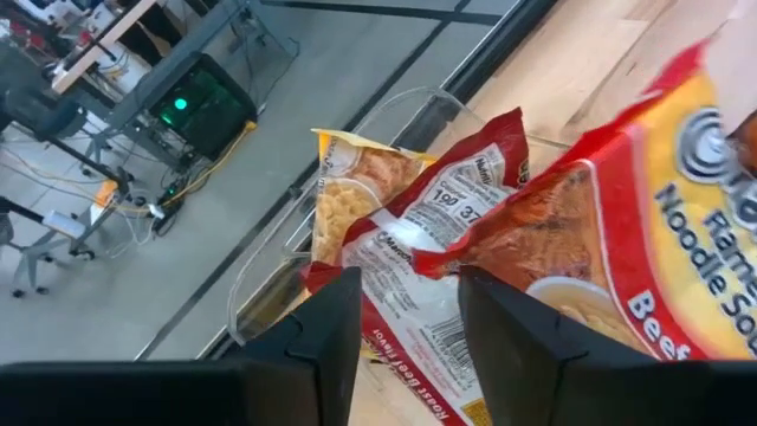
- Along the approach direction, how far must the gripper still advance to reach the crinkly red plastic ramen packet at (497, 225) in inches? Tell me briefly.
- About 0.5 in along the axis.
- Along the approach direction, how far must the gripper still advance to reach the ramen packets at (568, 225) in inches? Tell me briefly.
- About 0.4 in along the axis.
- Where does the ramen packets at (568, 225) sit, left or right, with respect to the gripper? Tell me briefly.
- Pretty sure it's right.
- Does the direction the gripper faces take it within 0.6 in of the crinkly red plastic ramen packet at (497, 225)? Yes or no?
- no
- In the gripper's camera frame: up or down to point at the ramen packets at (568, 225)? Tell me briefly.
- Move the hand up.
